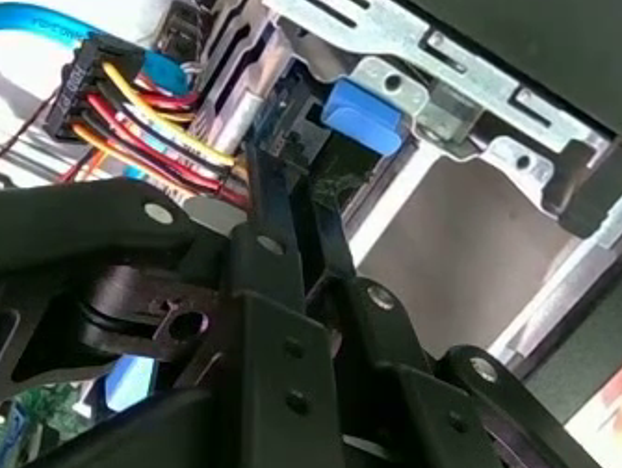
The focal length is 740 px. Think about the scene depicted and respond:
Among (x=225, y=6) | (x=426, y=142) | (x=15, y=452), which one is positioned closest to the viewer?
(x=426, y=142)

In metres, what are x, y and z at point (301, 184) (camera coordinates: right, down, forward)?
(-0.002, -0.010, 0.159)

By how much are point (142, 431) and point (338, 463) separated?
0.021 m

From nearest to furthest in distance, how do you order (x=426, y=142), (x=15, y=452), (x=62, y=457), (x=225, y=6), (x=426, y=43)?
(x=62, y=457) < (x=426, y=43) < (x=426, y=142) < (x=225, y=6) < (x=15, y=452)

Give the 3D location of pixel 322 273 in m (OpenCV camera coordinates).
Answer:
(0.002, 0.007, 0.134)

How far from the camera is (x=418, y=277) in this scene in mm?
266

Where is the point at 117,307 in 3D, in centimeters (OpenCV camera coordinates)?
(-2.9, 1.1, 10.7)

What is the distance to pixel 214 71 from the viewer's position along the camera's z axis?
8.65 inches

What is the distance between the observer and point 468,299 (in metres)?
0.231

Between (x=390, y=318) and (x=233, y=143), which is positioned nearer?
(x=390, y=318)

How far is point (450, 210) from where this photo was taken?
0.265 m

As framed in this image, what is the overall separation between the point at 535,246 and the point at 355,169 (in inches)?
2.67

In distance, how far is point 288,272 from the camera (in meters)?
0.119

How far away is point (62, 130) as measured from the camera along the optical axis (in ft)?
0.503

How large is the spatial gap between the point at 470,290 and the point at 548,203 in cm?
6.8

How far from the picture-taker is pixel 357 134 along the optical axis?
0.511 feet

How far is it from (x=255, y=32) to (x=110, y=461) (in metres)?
0.152

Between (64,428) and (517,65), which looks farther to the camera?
(64,428)

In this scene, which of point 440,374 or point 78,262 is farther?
point 440,374

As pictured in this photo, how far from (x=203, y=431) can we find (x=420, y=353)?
4.6 centimetres

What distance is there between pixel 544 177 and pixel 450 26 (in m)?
0.048

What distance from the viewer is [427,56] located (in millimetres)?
142

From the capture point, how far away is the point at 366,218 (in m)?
0.173
